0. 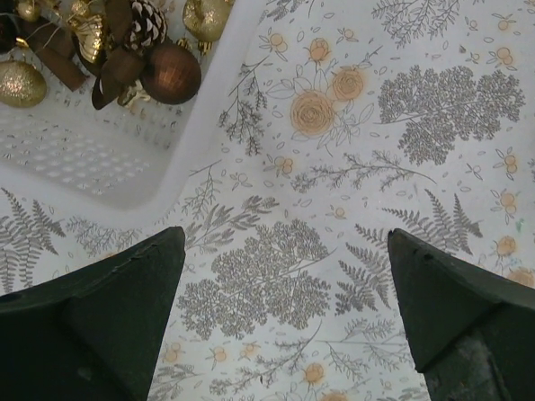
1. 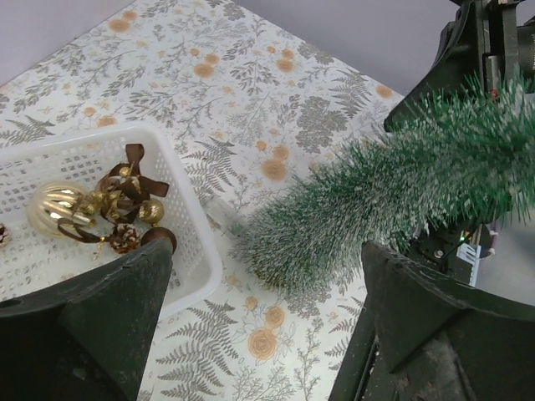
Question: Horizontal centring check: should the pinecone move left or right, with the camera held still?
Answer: right

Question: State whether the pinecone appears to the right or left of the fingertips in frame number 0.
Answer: left

